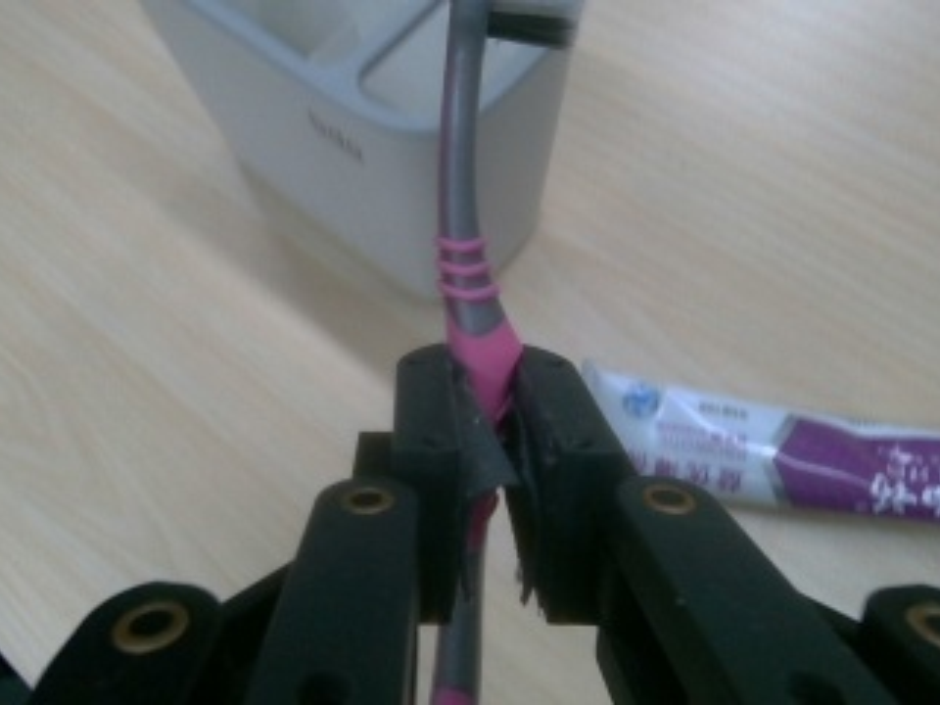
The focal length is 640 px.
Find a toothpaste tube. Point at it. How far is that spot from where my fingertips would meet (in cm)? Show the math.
Where the fingertips would meet: at (469, 389), depth ≈ 11.2 cm
Toothpaste tube: at (771, 456), depth ≈ 21.1 cm
Forward = object depth - fingertip depth = 21.1 - 11.2 = 9.9 cm
Right of the fingertips ≈ 10.8 cm
Down from the fingertips ≈ 2.8 cm
Distance = √(forward² + right² + down²) = √(9.9² + 10.8² + 2.8²) = 14.9 cm
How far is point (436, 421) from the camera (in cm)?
8.0
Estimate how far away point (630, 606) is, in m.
0.07
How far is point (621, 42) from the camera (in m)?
0.30
